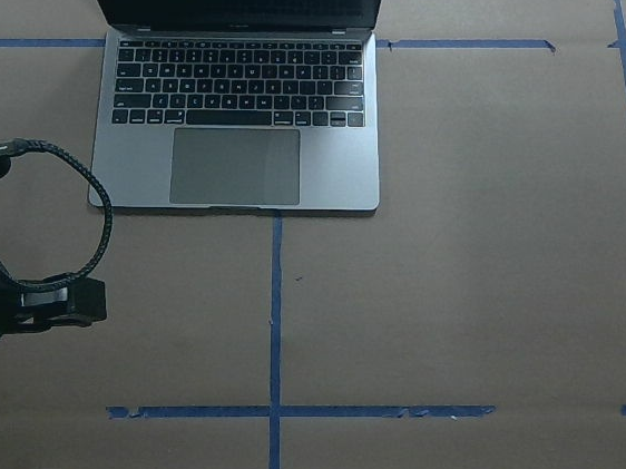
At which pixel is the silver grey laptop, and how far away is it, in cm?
(240, 66), 87.7 cm
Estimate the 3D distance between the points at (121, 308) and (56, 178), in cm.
15.8
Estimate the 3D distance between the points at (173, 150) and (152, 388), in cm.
24.4
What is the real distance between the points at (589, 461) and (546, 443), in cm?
4.3
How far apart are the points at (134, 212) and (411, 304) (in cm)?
30.5
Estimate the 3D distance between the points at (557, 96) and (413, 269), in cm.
26.3
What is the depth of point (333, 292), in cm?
79.8
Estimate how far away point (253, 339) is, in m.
0.783
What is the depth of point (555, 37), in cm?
90.2
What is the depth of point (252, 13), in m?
0.899
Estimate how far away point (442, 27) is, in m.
0.904
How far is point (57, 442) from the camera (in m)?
0.742
